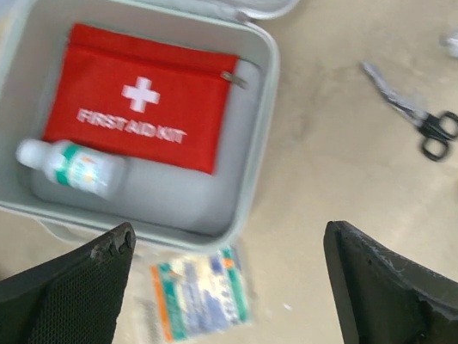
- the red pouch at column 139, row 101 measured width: 0.129 m.
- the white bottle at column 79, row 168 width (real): 0.041 m.
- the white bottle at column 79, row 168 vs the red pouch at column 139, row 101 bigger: The red pouch.
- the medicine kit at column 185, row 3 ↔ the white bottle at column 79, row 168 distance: 0.190 m.
